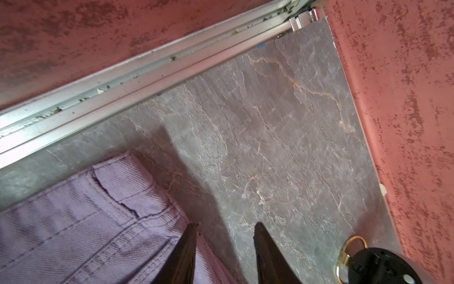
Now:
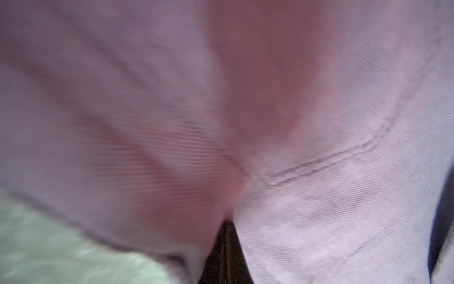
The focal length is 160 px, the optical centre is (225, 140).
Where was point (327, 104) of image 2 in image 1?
out of view
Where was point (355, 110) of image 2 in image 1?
out of view
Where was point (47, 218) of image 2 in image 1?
out of view
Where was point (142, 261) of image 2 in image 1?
out of view
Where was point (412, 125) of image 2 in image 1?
out of view
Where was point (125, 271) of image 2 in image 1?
out of view
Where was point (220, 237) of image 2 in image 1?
on the gripper
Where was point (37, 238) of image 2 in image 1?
out of view
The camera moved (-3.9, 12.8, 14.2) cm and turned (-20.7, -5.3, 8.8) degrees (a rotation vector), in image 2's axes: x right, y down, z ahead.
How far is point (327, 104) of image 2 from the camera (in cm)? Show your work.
Match in image 1: out of view, so can't triangulate
Depth ~ 9.1 cm
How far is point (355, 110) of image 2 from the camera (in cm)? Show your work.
Match in image 1: out of view, so can't triangulate
Depth ~ 9.7 cm
